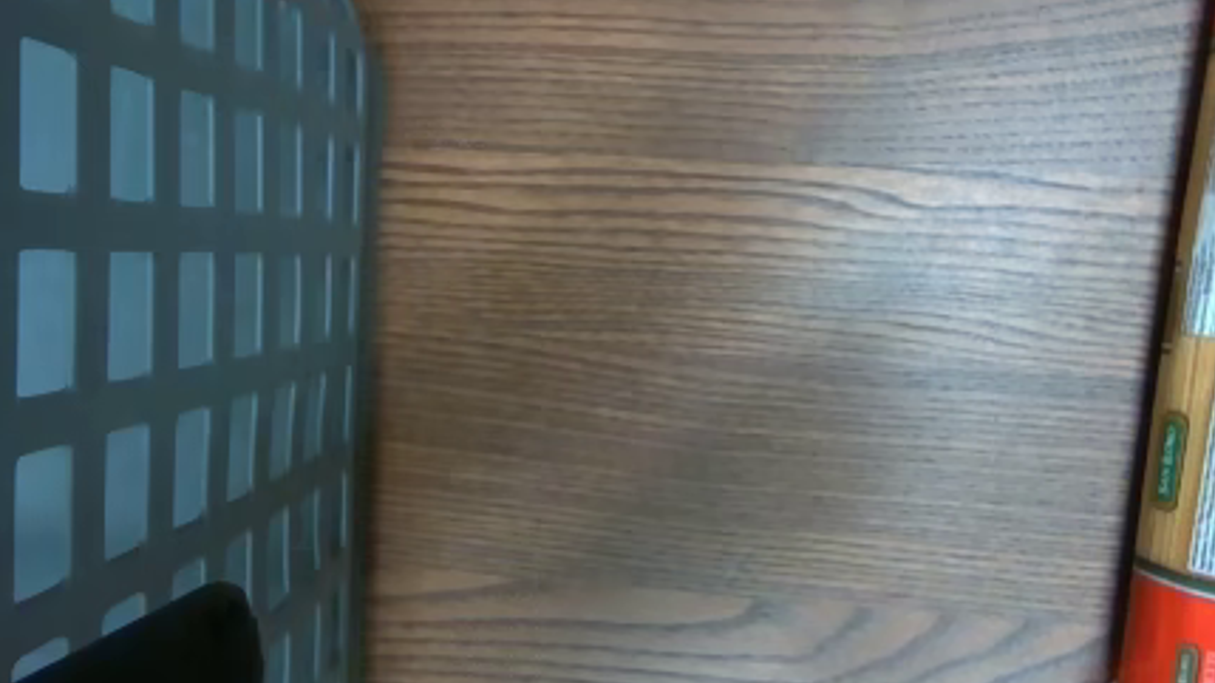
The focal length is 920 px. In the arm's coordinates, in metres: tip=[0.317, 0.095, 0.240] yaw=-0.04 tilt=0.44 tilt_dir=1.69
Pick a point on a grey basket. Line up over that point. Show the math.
Grey basket: pixel (94, 94)
Spot straight below the gripper: (774, 390)
Offset right in the picture ≈ -0.138 m
Offset up in the picture ≈ 0.076 m
Picture right, in the arm's axes = (cos(yaw), sin(yaw)) = (cos(-0.04), sin(-0.04)) = (0.999, -0.040)
Picture up, in the arm's axes = (-sin(yaw), cos(yaw)) = (0.040, 0.999)
Move = offset right · picture right + offset up · picture up = -0.138 · (0.999, -0.040) + 0.076 · (0.040, 0.999) = (-0.135, 0.081) m
Target = tip + move = (0.317, 0.095) + (-0.135, 0.081) = (0.182, 0.176) m
Length of the move = √((-0.135)² + 0.081²) = 0.157 m
Lined up to begin with (within 0.02 m)? 0.157 ≥ 0.02, so no
